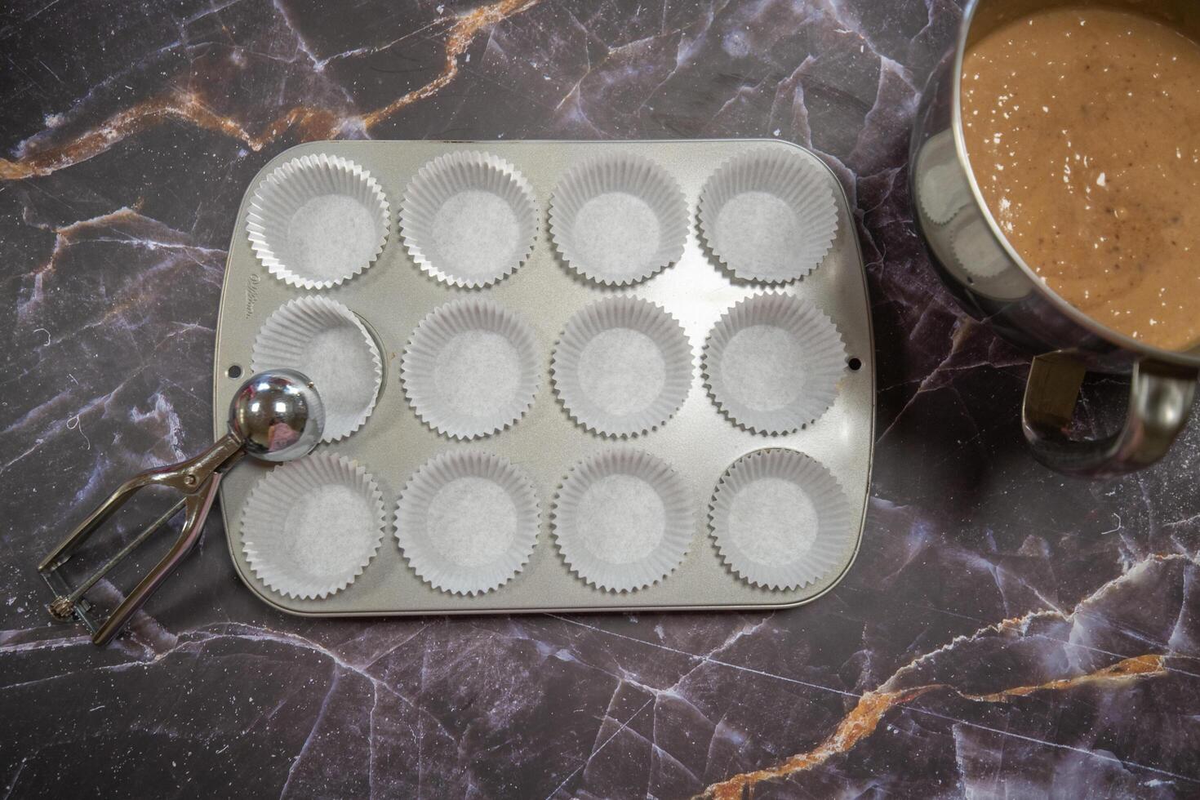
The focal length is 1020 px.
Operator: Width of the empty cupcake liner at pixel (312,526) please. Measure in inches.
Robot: 3.0in
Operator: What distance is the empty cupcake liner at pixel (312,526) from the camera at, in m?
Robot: 0.521m
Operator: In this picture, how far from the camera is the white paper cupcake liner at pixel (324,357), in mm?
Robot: 530mm
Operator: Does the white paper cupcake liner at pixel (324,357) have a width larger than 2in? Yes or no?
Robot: yes
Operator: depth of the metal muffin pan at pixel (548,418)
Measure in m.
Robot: 0.524m
